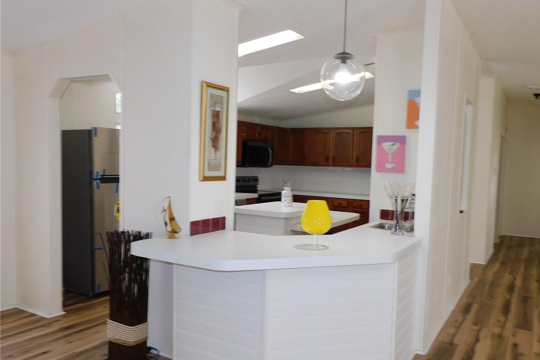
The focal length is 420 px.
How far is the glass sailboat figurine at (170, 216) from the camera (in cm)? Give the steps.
Edges: (165, 197), (175, 238)
Real size ≈ 28.2 cm
Size in pixels = √((175 - 165)² + (238 - 197)²) = 42 px
Depth = focal length × real size / size in pixels = 420 × 28.2 / 42 = 282.0 cm
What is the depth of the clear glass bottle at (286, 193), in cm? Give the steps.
Edges: (287, 181), (287, 207)
Real size ≈ 31.2 cm
Size in pixels = 207 - 181 = 26 px
Depth = focal length × real size / size in pixels = 420 × 31.2 / 26 = 504.0 cm
